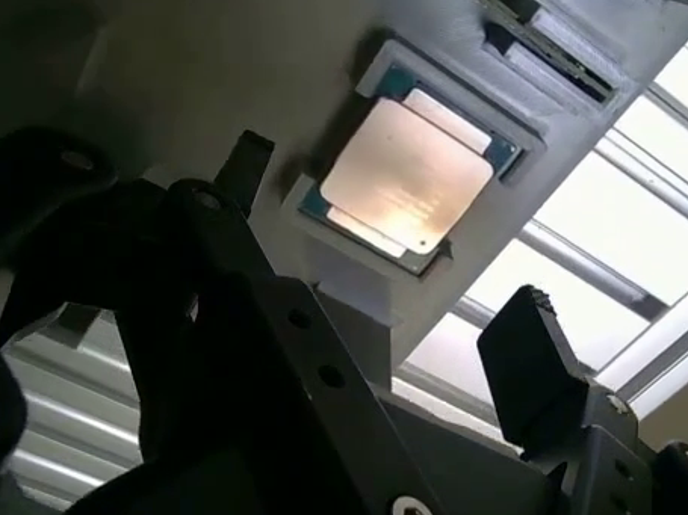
Which is closer to the camera if you compare the spot at (552,506) and the spot at (614,323)?
[A] the spot at (614,323)
[B] the spot at (552,506)
B
Say the depth of the spot at (620,29).
[A] 16.6 cm
[B] 35.2 cm
[C] 7.8 cm
[D] 74.6 cm
A
depth of the spot at (484,231)
[A] 14.0 cm
[B] 20.1 cm
B
What's the range from the camera to the spot at (118,100)?
[A] 12.6 cm
[B] 18.5 cm
B
Answer this for the image: the spot at (102,52) closer to the camera than the spot at (412,450)?
[A] Yes
[B] No
B
how far between the spot at (102,52) and the spot at (412,450)
[A] 23.3 cm
[B] 35.6 cm
[C] 10.0 cm
[D] 15.2 cm
D
